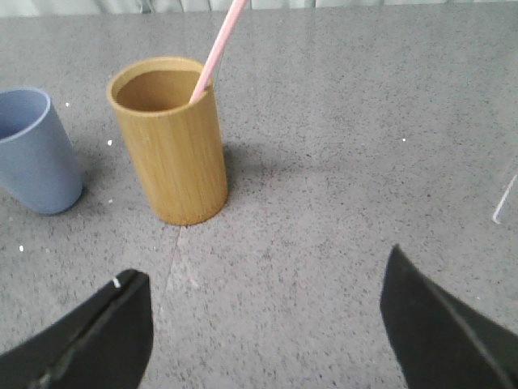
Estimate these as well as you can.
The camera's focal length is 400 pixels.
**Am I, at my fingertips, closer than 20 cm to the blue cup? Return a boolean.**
False

